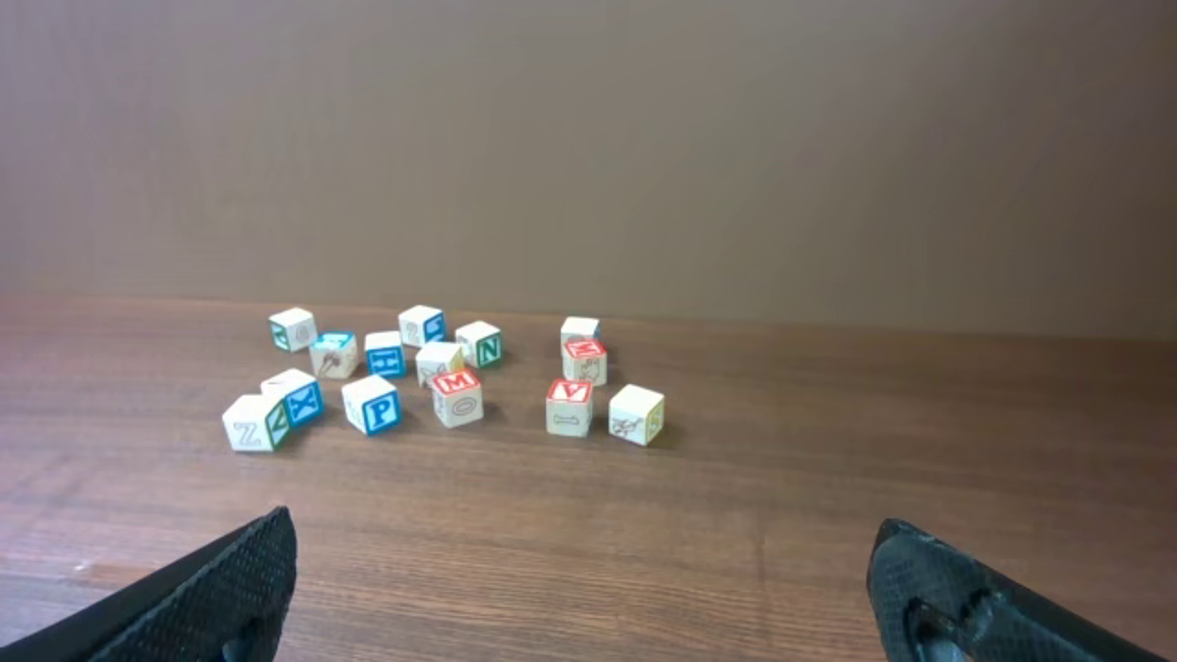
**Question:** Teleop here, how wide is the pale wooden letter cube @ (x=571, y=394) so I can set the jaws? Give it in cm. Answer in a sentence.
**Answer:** It measures about 3.4 cm.

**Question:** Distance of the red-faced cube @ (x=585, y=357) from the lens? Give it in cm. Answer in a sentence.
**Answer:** I'd estimate 49.3 cm.

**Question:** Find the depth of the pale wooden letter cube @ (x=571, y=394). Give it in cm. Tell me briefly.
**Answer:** About 43.7 cm.

